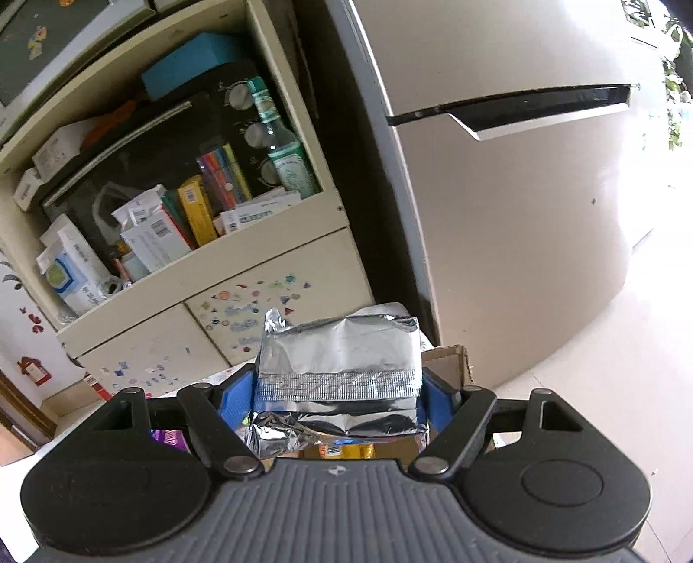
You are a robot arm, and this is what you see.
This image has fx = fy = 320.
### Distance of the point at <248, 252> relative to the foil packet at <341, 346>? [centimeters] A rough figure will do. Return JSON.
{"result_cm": 35}

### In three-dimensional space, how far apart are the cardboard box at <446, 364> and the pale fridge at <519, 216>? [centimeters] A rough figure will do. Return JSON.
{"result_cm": 25}

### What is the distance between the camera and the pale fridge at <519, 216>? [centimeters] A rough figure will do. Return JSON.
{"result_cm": 39}

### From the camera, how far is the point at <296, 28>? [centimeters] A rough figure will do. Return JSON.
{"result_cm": 43}

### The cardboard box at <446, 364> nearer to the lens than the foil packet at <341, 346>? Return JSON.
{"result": false}

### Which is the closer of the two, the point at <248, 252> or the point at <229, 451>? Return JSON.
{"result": "point at <229, 451>"}

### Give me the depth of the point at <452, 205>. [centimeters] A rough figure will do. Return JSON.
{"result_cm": 36}

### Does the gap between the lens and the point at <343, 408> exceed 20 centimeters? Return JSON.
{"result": false}

